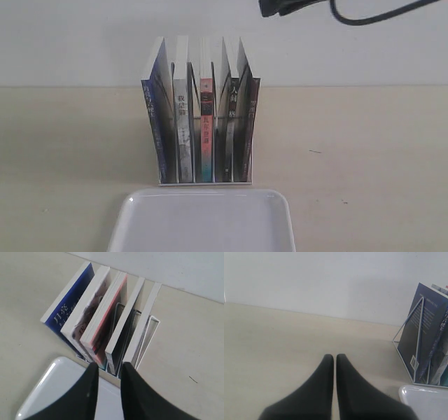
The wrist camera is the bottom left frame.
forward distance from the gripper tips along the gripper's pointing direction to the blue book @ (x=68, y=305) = 18 cm
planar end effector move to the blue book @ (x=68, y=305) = 7 cm to the left, 1 cm up
